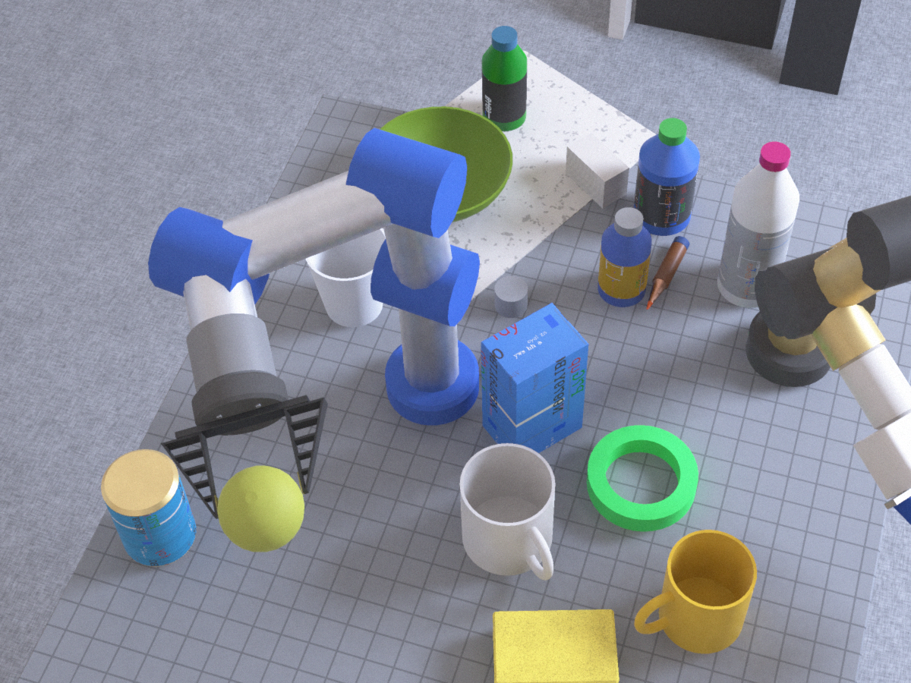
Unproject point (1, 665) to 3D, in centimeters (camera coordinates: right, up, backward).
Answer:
(-72.8, -52.0, -239.7)

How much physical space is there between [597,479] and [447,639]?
0.222 metres

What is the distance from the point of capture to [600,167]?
1729 mm

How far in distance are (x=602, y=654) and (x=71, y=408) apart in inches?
61.02

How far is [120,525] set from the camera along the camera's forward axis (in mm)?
1435

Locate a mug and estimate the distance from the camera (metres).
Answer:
(707, 582), 1.464 metres

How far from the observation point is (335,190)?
1.294m

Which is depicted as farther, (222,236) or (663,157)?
(663,157)

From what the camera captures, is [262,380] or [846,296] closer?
[262,380]

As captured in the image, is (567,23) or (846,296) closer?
(846,296)

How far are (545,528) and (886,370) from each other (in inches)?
13.78

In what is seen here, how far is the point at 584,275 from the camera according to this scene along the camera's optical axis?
1.697 meters

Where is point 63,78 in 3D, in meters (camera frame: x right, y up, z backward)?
(-0.834, 0.560, -3.184)

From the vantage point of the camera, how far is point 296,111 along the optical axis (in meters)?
3.108

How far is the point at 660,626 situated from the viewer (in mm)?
1413

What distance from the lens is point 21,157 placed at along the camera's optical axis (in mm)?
3052

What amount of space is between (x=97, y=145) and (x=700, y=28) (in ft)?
4.228

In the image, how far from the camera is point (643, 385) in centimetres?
160.7
